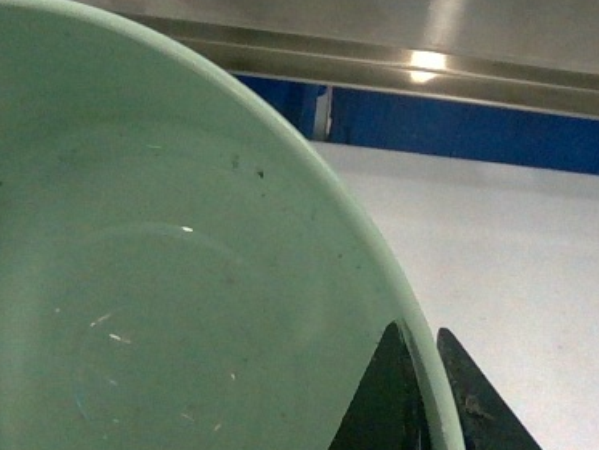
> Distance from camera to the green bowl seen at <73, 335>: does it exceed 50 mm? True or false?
True.
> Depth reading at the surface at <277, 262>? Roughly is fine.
109 mm.
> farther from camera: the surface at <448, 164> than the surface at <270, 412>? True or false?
True.
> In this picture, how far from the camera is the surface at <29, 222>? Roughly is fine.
123 mm.
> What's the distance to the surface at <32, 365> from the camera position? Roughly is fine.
128 mm.
